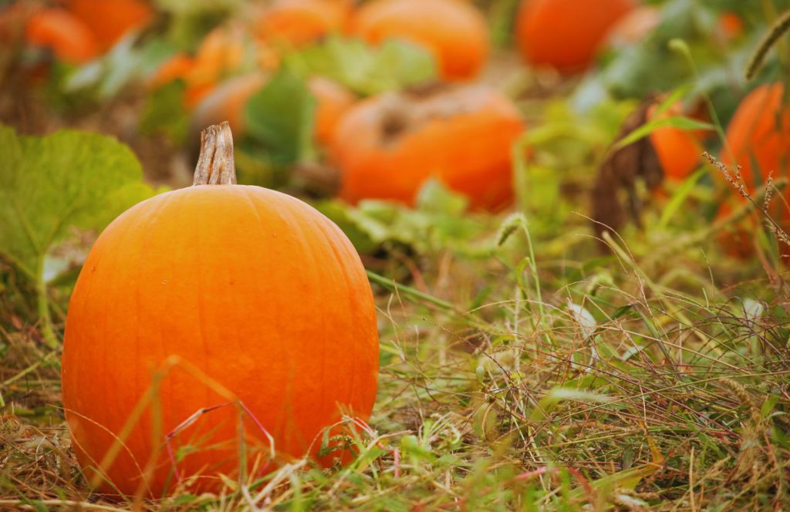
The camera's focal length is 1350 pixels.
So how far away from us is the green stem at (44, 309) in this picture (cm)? 139.9 centimeters.
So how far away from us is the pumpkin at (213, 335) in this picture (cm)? 114.2 centimeters.
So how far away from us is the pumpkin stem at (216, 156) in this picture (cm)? 124.8 centimeters.
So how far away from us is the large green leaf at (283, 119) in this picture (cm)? 205.7 centimeters.
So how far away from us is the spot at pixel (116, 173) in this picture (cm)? 140.0 centimeters.
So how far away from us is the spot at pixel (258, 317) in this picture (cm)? 114.8 centimeters.
